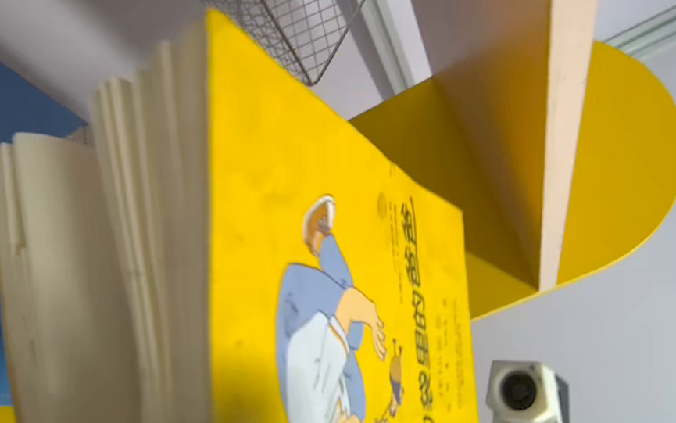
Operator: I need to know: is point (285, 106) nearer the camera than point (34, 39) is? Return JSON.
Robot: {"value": true}
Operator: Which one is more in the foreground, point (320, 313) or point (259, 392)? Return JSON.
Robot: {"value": "point (259, 392)"}
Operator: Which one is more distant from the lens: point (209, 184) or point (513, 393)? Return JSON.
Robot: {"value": "point (513, 393)"}
